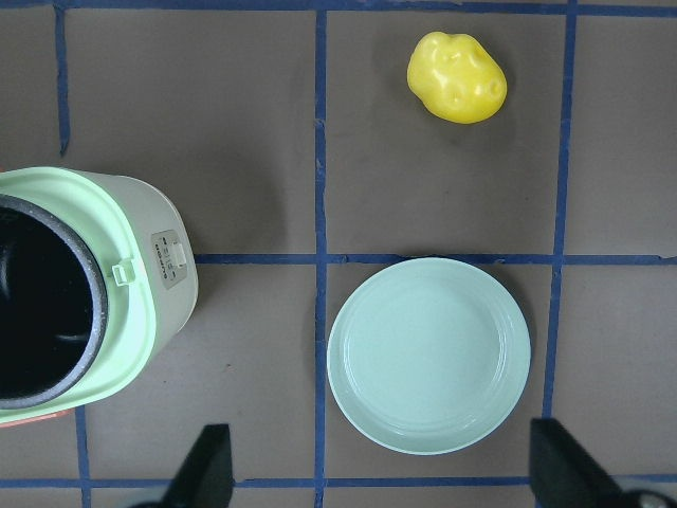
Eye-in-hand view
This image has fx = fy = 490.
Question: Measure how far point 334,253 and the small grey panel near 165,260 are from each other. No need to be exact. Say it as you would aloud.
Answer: seventeen centimetres

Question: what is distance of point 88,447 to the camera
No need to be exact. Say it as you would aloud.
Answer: fifty-one centimetres

